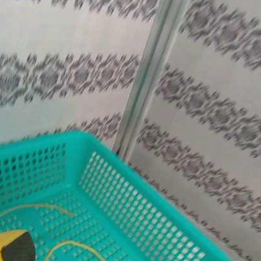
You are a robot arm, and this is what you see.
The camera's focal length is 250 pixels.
lateral delta fingertips to the teal perforated plastic basket near x=147, y=215
Report lengths in cm.
1.6 centimetres left
How far is the teal perforated plastic basket near x=147, y=215 in front of your fingers, counting only the direction they point? Report lengths in cm.
24.6 centimetres
